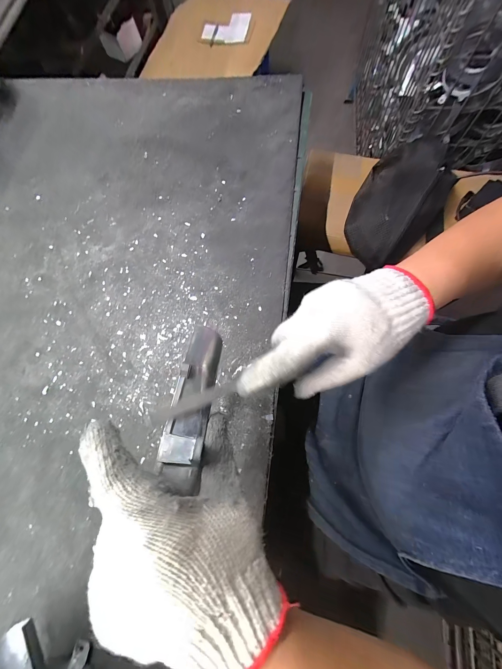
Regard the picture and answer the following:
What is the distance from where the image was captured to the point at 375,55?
107.9 cm

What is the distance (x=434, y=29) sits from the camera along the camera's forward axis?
2.182ft

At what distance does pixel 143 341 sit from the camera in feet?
1.229

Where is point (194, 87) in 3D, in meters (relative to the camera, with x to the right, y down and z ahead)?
(-0.103, -0.453, 0.484)

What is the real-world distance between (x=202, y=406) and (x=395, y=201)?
0.507 m

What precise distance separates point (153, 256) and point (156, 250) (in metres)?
0.012

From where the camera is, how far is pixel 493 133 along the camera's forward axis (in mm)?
720

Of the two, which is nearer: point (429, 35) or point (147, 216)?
point (147, 216)

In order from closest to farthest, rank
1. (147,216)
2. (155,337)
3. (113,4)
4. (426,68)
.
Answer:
(155,337) → (147,216) → (426,68) → (113,4)

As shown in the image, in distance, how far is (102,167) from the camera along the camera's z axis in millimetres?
460

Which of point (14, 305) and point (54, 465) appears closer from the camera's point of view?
point (54, 465)

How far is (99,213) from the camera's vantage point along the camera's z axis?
1.433 feet

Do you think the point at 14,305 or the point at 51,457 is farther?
the point at 14,305

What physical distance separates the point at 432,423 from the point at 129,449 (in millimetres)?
342

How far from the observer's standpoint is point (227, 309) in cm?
37.8

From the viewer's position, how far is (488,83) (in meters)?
0.614

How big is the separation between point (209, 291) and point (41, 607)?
0.419 metres

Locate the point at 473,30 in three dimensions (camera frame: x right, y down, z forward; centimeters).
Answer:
(46.5, -63.5, 55.0)

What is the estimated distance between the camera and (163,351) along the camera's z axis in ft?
1.210

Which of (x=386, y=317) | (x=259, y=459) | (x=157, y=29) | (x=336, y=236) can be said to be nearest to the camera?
(x=386, y=317)

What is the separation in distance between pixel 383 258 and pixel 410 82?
0.644 m

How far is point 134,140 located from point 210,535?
0.596 m

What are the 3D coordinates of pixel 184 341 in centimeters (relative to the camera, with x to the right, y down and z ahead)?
(-9.3, 1.0, 37.1)
